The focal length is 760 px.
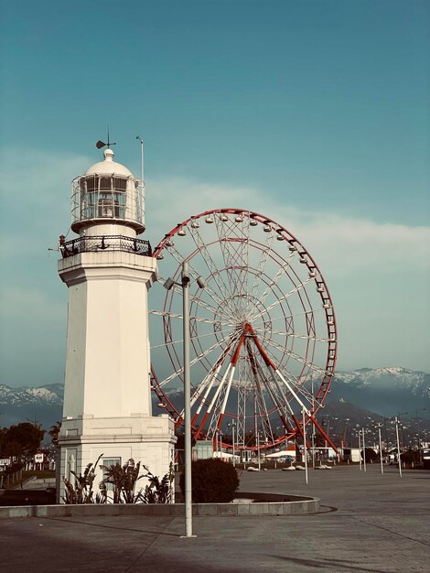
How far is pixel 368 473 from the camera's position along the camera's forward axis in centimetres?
7144

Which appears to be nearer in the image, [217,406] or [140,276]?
[140,276]

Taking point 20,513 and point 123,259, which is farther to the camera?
point 123,259

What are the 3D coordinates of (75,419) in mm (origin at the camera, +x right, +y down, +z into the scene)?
(-5513, 5260, 30203)

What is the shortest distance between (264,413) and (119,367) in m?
30.0

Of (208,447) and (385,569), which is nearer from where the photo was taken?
(385,569)

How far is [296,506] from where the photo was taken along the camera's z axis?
953 inches

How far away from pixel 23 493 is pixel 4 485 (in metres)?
26.7

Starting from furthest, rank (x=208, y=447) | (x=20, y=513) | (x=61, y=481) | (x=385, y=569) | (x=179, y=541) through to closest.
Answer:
(x=208, y=447) > (x=61, y=481) > (x=20, y=513) > (x=179, y=541) > (x=385, y=569)

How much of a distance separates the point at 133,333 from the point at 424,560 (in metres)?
20.1

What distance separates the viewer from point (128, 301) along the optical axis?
31.8m

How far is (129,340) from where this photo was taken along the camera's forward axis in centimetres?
3142

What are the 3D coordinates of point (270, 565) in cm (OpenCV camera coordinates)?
(91, 456, 1252)

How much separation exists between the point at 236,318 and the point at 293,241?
8.77m

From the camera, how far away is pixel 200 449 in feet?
230

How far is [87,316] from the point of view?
31.4 m

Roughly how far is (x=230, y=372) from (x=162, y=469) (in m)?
30.4

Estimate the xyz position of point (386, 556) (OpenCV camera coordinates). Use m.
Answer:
(3.01, 4.75, 13.43)

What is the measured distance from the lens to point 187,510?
687 inches

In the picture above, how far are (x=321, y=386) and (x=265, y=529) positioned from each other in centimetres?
4886

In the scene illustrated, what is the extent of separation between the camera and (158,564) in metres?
12.9

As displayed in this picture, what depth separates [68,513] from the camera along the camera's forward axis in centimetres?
2419

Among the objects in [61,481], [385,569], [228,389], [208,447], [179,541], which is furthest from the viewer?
[208,447]
